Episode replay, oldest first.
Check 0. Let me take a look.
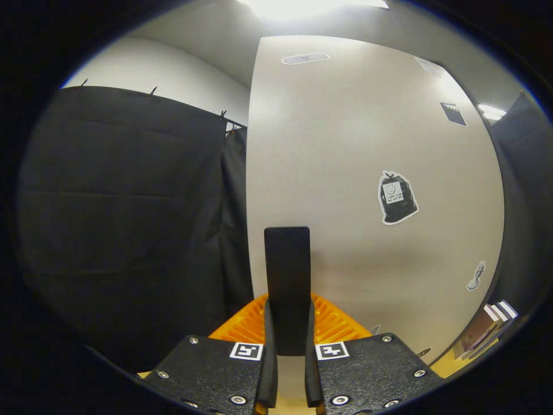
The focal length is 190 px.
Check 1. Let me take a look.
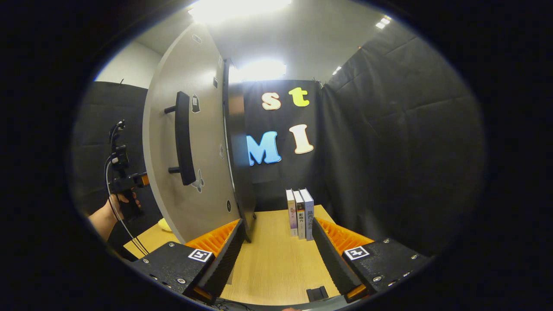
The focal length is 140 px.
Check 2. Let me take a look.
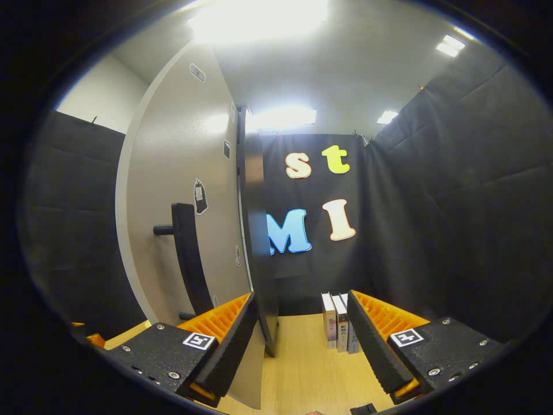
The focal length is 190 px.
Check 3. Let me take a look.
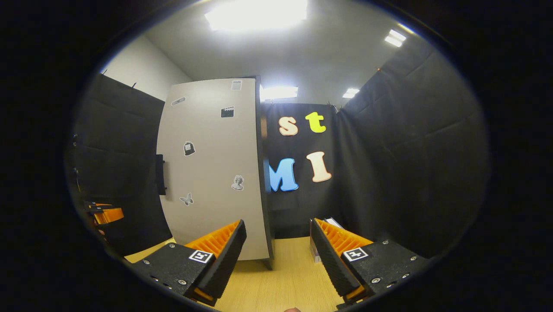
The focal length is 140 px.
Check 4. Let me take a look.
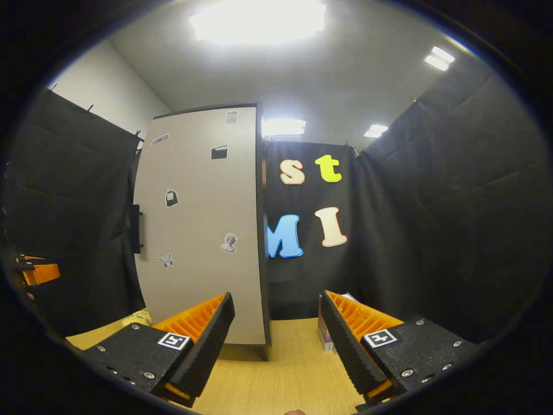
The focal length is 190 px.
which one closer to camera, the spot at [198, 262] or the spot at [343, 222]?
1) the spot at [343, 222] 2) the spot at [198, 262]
2) the spot at [198, 262]
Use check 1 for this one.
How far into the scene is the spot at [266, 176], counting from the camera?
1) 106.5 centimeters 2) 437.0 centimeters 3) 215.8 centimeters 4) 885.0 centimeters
1) 106.5 centimeters
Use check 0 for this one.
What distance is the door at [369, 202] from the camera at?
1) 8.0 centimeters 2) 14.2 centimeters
2) 14.2 centimeters
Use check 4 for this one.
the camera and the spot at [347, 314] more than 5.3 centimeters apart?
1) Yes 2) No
1) Yes
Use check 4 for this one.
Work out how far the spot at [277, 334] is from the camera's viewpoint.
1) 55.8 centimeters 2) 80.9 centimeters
1) 55.8 centimeters
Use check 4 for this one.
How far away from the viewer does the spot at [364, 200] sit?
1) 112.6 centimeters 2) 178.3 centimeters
1) 112.6 centimeters
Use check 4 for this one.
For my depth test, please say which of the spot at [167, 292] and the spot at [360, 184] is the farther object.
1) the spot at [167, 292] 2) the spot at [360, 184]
2) the spot at [360, 184]
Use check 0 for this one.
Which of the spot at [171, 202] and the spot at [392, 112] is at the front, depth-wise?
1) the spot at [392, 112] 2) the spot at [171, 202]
1) the spot at [392, 112]
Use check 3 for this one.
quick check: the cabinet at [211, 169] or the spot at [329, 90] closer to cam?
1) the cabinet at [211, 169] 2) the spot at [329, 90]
1) the cabinet at [211, 169]
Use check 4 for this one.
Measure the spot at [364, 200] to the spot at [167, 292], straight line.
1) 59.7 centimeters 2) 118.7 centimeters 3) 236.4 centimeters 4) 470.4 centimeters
2) 118.7 centimeters
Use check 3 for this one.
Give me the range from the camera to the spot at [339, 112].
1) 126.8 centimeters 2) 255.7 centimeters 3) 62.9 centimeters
1) 126.8 centimeters
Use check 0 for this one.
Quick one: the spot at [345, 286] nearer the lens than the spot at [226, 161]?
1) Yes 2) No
1) Yes
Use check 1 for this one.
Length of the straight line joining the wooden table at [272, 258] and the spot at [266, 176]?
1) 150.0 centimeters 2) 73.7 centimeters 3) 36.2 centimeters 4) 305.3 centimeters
2) 73.7 centimeters
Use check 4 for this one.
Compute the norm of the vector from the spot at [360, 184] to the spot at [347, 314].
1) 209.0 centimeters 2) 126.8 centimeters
2) 126.8 centimeters
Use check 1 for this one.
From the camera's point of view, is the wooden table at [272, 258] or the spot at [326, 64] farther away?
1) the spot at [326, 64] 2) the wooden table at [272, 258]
1) the spot at [326, 64]
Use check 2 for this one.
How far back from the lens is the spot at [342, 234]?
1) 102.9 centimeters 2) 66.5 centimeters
1) 102.9 centimeters
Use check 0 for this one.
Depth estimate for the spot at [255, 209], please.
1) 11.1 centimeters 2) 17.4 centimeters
2) 17.4 centimeters
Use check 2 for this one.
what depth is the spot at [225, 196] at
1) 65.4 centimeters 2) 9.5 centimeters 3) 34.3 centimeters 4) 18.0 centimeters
3) 34.3 centimeters
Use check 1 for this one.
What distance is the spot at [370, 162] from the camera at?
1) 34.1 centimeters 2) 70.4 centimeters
2) 70.4 centimeters
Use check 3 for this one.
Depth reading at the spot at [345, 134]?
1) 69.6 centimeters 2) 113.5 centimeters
2) 113.5 centimeters
